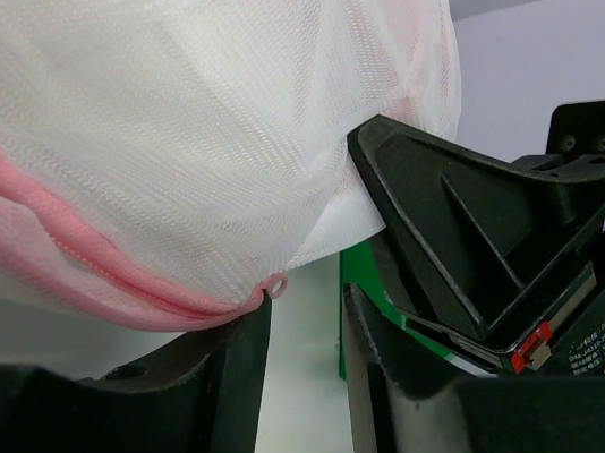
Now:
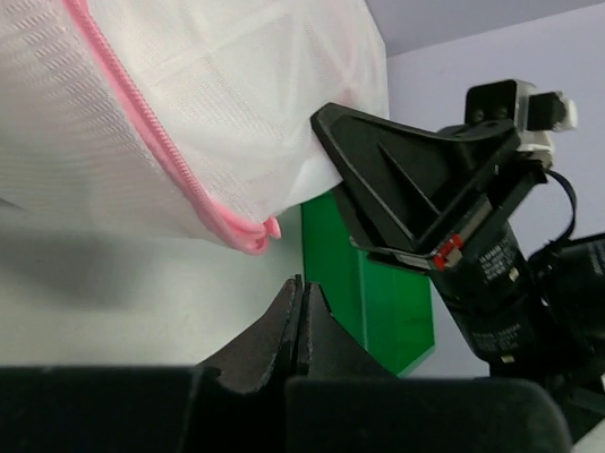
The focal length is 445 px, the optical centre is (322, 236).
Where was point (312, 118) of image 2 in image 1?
moved
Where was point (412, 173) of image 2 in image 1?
moved
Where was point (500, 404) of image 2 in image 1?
on the gripper
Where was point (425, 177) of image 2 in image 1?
moved
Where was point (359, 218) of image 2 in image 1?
moved
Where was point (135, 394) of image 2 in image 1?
on the gripper
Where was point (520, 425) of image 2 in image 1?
on the gripper
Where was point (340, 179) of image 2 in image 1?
moved
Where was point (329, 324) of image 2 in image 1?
on the gripper
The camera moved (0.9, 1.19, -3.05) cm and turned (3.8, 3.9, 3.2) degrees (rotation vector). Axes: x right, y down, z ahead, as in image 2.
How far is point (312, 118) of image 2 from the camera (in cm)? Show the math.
Match in image 1: it moved, so can't triangulate
Depth by eye ≈ 19.2 cm
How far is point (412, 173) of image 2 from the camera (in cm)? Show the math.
Match in image 1: it moved, so can't triangulate
Depth by eye ≈ 22.4 cm
